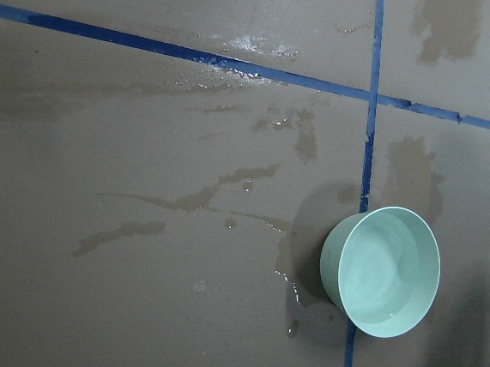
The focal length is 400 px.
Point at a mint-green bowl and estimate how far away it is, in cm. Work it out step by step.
Location: (380, 259)
Edges: (339, 222), (427, 310)
Span in pixels = sqrt((427 - 339)**2 + (310 - 222)**2) = 124 px
Physical span ~ 12.1 cm
Depth = focal length * physical span / span in pixels = 400 * 12.1 / 124 = 39.0 cm
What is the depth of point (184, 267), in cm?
34.1
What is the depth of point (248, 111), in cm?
36.3
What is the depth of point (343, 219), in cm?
40.0
